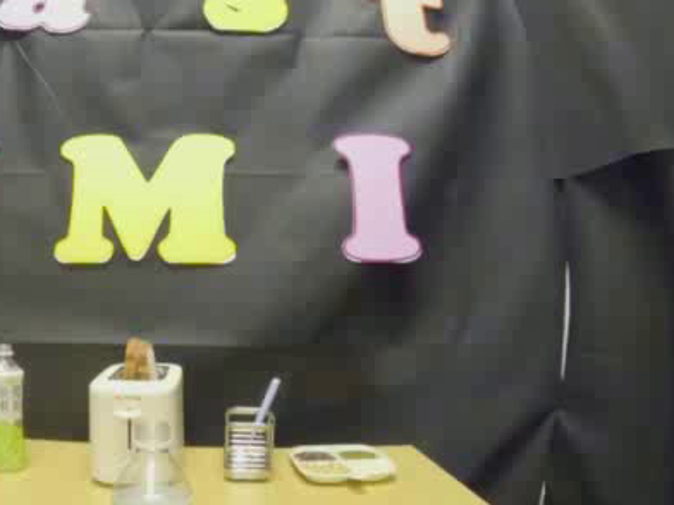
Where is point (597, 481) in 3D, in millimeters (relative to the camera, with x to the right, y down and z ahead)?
(576, 488, 957)

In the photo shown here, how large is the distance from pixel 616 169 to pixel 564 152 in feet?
0.557

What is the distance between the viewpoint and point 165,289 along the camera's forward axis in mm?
1005

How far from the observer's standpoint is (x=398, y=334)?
1.091m

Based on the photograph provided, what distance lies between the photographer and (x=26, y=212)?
965 millimetres

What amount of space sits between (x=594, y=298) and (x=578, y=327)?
8.4cm

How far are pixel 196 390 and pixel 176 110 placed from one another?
65.5 centimetres

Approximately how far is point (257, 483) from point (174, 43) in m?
1.024

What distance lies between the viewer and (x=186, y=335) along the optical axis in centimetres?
99.3

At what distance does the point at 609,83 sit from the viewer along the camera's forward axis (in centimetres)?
98.7

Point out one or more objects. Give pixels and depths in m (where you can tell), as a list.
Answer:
- utensil [250,442]: 0.748 m
- flat tray [343,464]: 0.786 m
- white toaster [134,419]

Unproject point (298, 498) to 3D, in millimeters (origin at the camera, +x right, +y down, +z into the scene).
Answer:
(-38, 374, 674)

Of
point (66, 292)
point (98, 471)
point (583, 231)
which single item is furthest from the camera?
point (583, 231)

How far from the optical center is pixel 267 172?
1.103 metres

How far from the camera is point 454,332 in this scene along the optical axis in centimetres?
111.8

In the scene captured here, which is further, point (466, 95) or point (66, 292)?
point (466, 95)

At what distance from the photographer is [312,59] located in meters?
1.172

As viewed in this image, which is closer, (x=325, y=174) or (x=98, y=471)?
(x=98, y=471)
